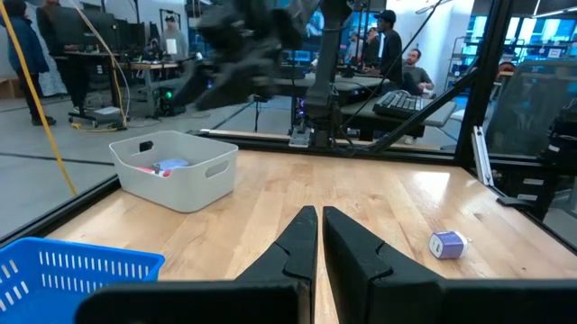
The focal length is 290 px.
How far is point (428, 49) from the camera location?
332.4 cm

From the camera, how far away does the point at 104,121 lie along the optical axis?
347.7 cm

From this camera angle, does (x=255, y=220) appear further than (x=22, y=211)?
No

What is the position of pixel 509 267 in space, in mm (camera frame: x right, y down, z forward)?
(288, 135, 380)

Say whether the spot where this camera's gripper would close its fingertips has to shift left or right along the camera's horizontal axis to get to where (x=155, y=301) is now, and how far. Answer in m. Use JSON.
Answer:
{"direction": "left", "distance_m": 0.027}

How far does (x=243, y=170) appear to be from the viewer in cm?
63.7

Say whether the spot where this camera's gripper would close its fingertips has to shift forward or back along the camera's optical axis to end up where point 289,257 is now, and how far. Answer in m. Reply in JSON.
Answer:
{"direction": "back", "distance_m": 0.043}

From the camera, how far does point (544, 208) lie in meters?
0.737

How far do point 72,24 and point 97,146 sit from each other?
1441mm

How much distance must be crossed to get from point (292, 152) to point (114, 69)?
3.559 metres

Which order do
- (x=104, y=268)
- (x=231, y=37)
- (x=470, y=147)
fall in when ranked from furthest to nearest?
(x=470, y=147) > (x=231, y=37) > (x=104, y=268)

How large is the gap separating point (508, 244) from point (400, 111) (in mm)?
536

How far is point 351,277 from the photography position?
71mm

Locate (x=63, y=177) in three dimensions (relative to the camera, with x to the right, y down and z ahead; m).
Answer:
(-1.814, 0.101, 2.303)

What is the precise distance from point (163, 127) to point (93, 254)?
350.3 cm

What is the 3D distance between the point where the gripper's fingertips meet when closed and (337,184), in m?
0.496

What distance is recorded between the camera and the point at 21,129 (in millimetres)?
3382

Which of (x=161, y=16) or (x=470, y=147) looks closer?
(x=470, y=147)

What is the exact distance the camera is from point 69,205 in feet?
1.425

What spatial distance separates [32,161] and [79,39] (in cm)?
156.5

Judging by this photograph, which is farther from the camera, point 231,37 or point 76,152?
point 76,152

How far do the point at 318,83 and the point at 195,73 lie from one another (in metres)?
0.340

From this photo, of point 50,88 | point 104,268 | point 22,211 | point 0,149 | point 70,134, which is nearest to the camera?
point 104,268

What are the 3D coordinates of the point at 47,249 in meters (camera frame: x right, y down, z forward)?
(-0.239, 0.083, 0.284)

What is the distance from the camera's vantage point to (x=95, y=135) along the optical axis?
10.797 ft

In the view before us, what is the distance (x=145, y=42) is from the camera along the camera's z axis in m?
3.602

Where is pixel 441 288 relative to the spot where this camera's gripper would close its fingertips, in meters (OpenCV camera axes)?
(0.009, -0.004, -0.073)
